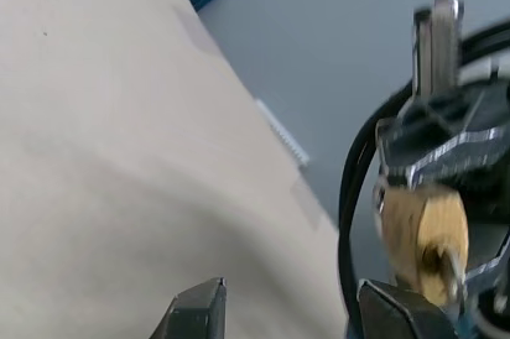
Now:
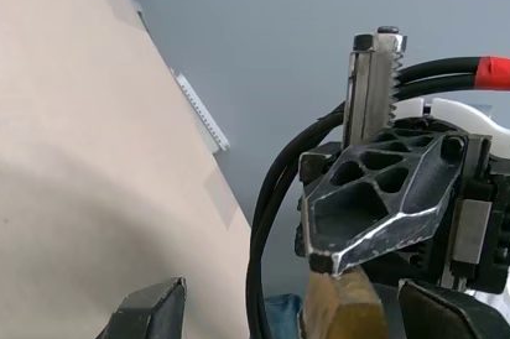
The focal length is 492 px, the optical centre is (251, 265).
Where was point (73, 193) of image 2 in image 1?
[173, 196]
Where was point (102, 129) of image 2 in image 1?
[192, 142]
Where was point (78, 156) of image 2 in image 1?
[174, 165]
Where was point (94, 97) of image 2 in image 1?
[183, 115]
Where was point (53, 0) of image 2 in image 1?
[142, 36]
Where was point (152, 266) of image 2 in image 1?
[248, 261]
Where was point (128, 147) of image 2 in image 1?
[216, 158]
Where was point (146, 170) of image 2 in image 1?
[235, 177]
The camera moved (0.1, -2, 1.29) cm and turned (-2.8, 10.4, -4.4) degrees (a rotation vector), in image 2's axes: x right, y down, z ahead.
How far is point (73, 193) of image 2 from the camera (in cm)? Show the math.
In image 1: (173, 196)
Lens distortion: small
Corrected for the turn = (173, 196) rotated by (2.8, -10.4, 4.4) degrees = (84, 158)
Disparity in y = 158 − 193 = -35 px
Pixels from centre = 158 − 265 = -107 px
Depth = (focal length × move down − pixels from centre × move ahead) / disparity = (492 × (-2) − (-107) × 1.29) / (-35) = (-984 − (-138.03)) / (-35) = -845.97 / (-35) = 24.2 cm
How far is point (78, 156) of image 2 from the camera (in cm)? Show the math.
In image 1: (174, 165)
Lens distortion: small
Corrected for the turn = (174, 165) rotated by (2.8, -10.4, 4.4) degrees = (87, 125)
Disparity in y = 125 − 156 = -31 px
Pixels from centre = 125 − 265 = -140 px
Depth = (focal length × move down − pixels from centre × move ahead) / disparity = (492 × (-2) − (-140) × 1.29) / (-31) = (-984 − (-180.6)) / (-31) = -803.4 / (-31) = 25.9 cm
